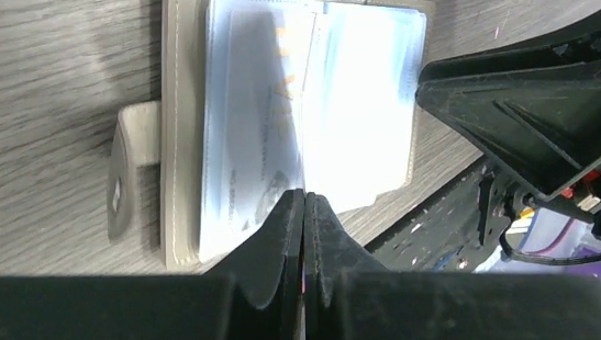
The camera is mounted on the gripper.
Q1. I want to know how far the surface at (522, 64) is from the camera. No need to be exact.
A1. 23 centimeters.

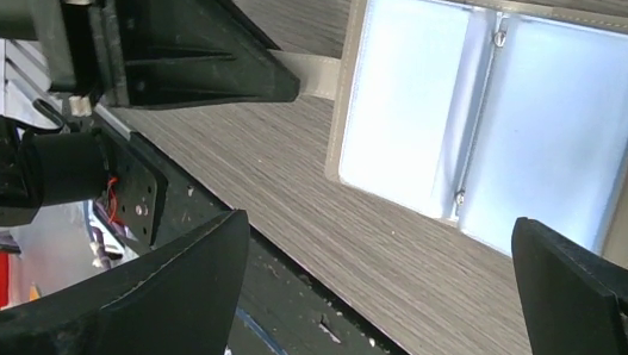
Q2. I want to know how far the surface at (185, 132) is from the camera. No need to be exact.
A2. 41 centimeters.

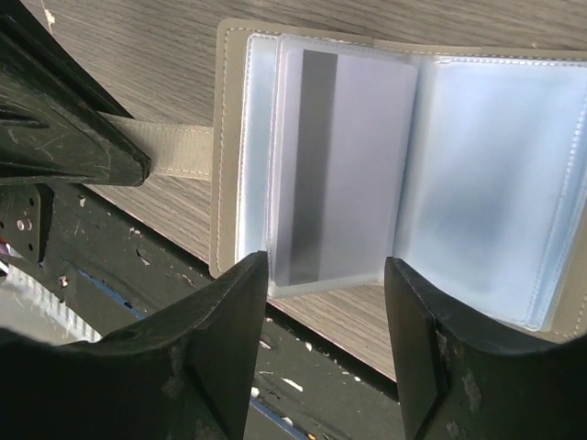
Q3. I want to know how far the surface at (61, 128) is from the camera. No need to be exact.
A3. 13 centimeters.

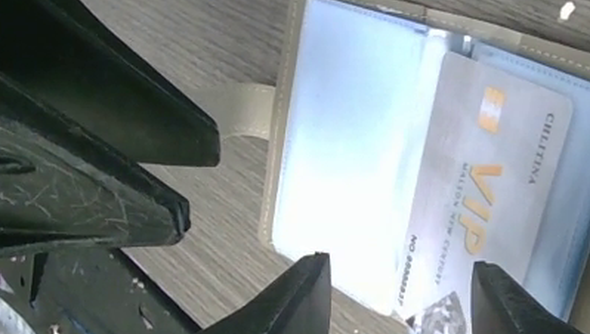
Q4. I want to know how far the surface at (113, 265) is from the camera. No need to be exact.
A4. 36 centimeters.

